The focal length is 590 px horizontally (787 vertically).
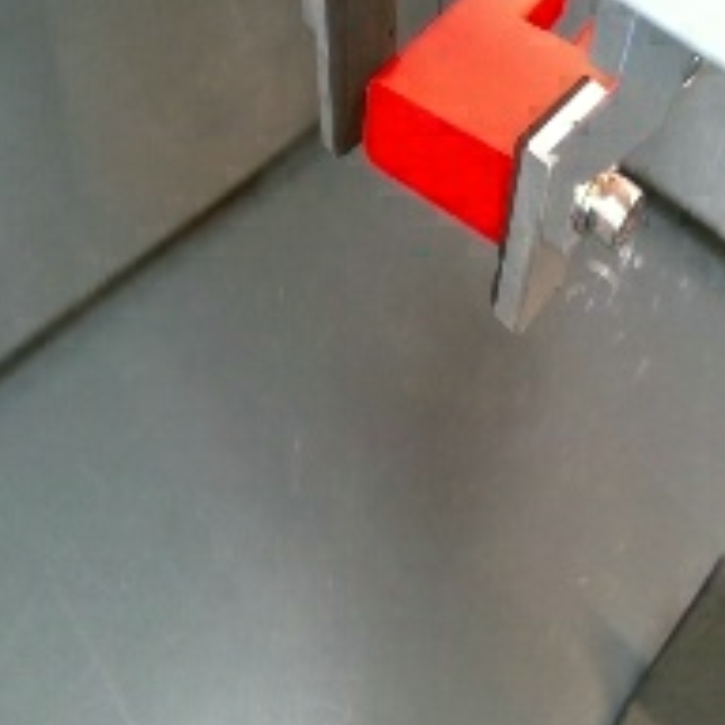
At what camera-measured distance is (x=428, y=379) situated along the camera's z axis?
222mm

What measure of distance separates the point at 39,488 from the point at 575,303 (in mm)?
204

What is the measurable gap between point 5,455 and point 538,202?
190mm

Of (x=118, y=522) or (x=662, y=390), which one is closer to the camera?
(x=118, y=522)

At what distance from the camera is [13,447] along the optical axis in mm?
210

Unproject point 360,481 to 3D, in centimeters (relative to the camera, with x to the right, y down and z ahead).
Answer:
(0.0, 3.0, 20.4)

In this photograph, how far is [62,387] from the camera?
22.1cm

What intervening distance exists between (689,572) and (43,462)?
0.713 feet

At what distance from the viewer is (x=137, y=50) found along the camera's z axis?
0.231 meters

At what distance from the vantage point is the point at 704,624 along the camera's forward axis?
15.4 centimetres

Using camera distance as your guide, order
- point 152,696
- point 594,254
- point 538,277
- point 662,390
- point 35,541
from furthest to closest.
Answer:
point 594,254 > point 662,390 > point 35,541 > point 152,696 > point 538,277

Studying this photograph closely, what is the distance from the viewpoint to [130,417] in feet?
0.706

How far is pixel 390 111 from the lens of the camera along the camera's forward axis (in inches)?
5.93

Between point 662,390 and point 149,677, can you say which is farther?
point 662,390

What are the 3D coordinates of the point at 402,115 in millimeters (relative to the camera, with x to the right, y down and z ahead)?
(10, -48, 149)

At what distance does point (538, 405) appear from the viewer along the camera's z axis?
216mm

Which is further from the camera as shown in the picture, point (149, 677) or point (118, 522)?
point (118, 522)

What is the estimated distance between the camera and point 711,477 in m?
0.203

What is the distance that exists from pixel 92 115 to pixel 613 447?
214mm

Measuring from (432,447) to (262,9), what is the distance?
16.1 cm

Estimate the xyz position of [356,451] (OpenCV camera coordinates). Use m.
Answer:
(-0.002, 0.023, 0.209)

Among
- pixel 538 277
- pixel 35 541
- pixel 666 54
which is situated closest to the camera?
pixel 666 54

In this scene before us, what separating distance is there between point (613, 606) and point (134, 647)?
0.481ft
